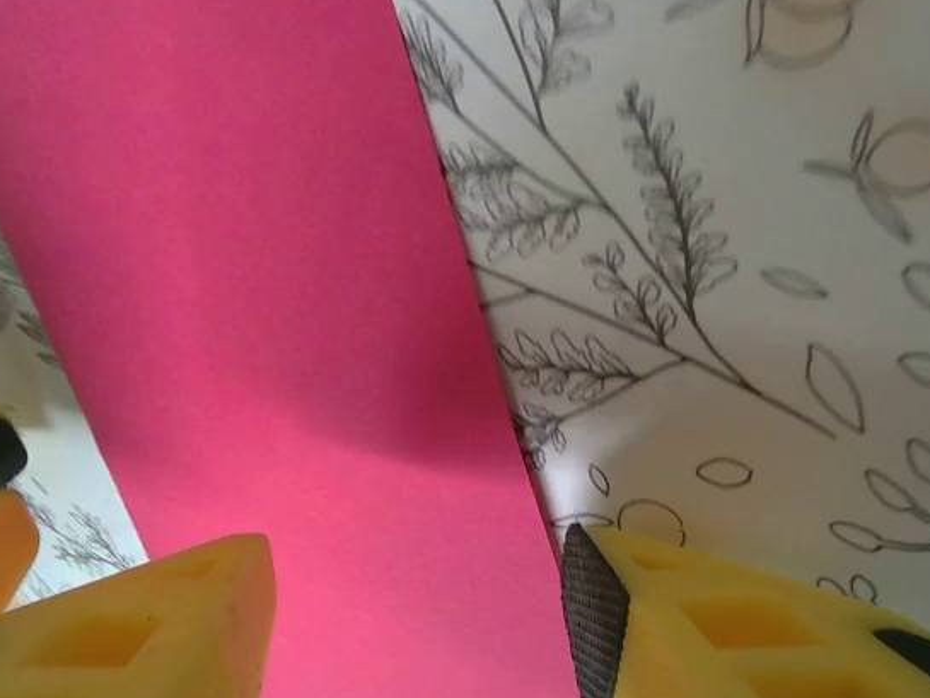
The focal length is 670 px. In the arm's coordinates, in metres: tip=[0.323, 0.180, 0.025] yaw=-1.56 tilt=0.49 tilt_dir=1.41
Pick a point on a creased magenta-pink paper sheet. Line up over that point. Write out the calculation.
Creased magenta-pink paper sheet: at (180, 93)
Spot straight below the gripper: (464, 503)
Error right in the image ≈ -0.047 m
Error up in the image ≈ 0.062 m
Image right, in the arm's axes = (cos(yaw), sin(yaw)) = (cos(-1.56), sin(-1.56)) = (0.011, -1.000)
Image up, in the arm's axes = (-sin(yaw), cos(yaw)) = (1.000, 0.011)
Move = error right × image right + error up × image up = -0.047 × (0.011, -1.000) + 0.062 × (1.000, 0.011) = (0.061, 0.048) m
Goal = tip + move = (0.323, 0.180) + (0.061, 0.048) = (0.384, 0.228) m
Distance to move = √(0.061² + 0.048²) = 0.078 m
Already lined up (within 0.02 m)? 0.078 ≥ 0.02, so no
